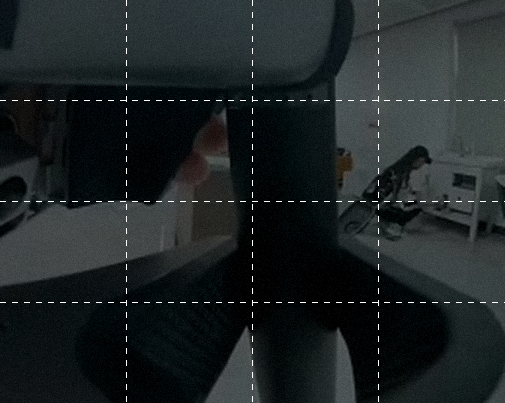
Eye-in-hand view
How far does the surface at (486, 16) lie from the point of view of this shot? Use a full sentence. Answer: The camera is separated from the surface at (486, 16) by 8.3 ft.
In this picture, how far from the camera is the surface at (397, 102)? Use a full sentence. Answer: The photo places the surface at (397, 102) at a depth of 13.4 ft.
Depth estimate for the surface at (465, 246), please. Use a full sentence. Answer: The surface at (465, 246) has a depth from the camera of 9.1 ft.
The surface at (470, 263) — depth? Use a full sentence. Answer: Relative to the camera, the surface at (470, 263) sits at a depth of 7.5 ft.
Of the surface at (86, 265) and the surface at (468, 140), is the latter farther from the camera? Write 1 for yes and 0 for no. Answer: 1
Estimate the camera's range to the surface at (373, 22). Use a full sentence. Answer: Judging by eye, the surface at (373, 22) is 13.4 ft from the camera.
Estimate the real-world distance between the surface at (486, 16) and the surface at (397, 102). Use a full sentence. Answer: The 3D distance between the surface at (486, 16) and the surface at (397, 102) comes to 6.1 ft.
